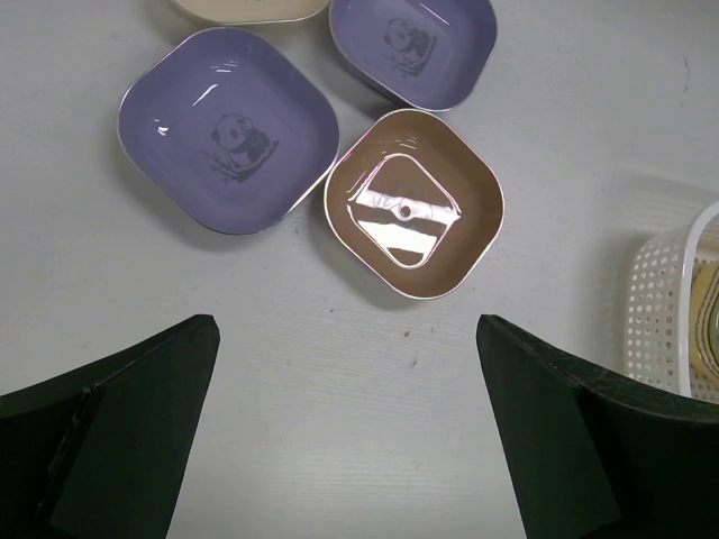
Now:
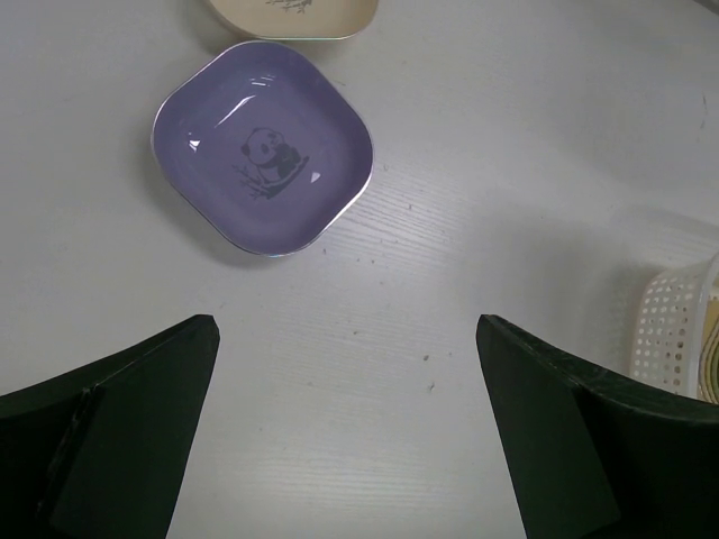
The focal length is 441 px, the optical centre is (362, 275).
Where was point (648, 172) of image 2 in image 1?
[631, 139]
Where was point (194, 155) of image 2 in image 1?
[163, 142]
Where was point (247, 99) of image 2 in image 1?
[213, 86]
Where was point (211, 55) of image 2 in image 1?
[174, 45]
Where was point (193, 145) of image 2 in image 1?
[162, 131]
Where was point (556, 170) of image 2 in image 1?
[533, 141]
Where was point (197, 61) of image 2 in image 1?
[159, 51]
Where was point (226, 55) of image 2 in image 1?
[186, 43]
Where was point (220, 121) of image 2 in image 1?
[187, 109]
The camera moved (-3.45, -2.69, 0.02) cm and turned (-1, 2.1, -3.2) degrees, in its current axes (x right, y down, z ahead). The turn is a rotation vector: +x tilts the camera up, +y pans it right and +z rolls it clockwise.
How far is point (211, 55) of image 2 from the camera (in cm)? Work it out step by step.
In image 1: (174, 45)
Lens distortion: small
Without the rotation = (174, 45) rotated by (1, -2.1, 3.2) degrees = (166, 20)
Parallax in x = 166 − 211 = -45 px
Pixels from centre = 166 − 362 = -196 px
Depth = (focal length × move right − pixels from centre × move ahead) ÷ parallax = (441 × (-3.45) − (-196) × 0.02) ÷ (-45) = (-1521.45 − (-3.92)) ÷ (-45) = -1517.53 ÷ (-45) = 33.7 cm
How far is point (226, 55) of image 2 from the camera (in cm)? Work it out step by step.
In image 1: (186, 43)
Lens distortion: small
Without the rotation = (186, 43) rotated by (1, -2.1, 3.2) degrees = (179, 19)
Parallax in x = 179 − 226 = -47 px
Pixels from centre = 179 − 362 = -183 px
Depth = (focal length × move right − pixels from centre × move ahead) ÷ parallax = (441 × (-3.45) − (-183) × 0.02) ÷ (-47) = (-1521.45 − (-3.66)) ÷ (-47) = -1517.79 ÷ (-47) = 32.3 cm
